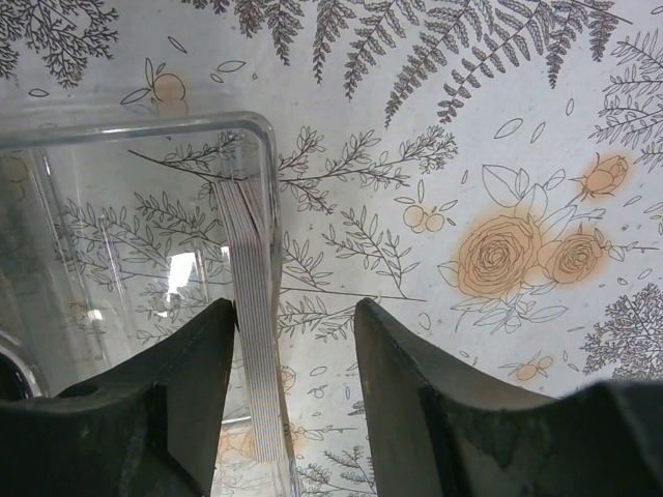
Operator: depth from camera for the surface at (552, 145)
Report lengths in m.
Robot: Looks like 0.190 meters.
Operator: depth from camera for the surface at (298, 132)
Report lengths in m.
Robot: Looks like 0.162 meters.
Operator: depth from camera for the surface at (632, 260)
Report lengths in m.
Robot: Looks like 0.229 meters.
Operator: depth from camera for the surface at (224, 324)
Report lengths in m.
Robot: Looks like 0.121 meters.
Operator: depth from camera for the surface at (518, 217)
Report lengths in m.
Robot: Looks like 0.202 meters.
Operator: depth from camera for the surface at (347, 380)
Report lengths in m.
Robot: Looks like 0.218 meters.
